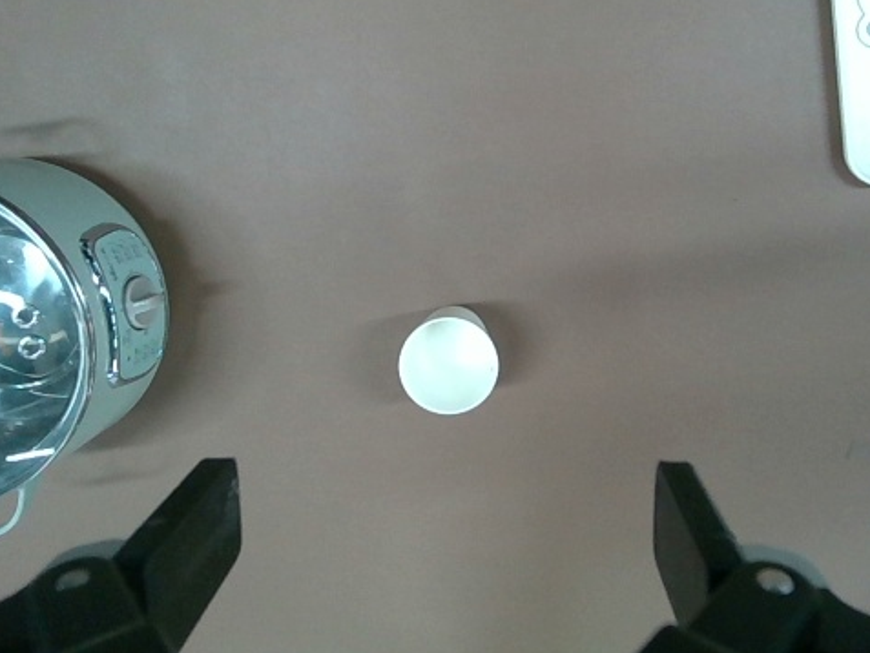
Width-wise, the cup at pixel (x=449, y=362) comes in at 7.9 centimeters.
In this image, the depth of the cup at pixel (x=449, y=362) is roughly 54.3 centimeters.
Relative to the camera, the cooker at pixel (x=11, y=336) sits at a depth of 55.6 centimeters.
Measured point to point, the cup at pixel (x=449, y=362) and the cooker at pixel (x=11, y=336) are 34.9 centimeters apart.
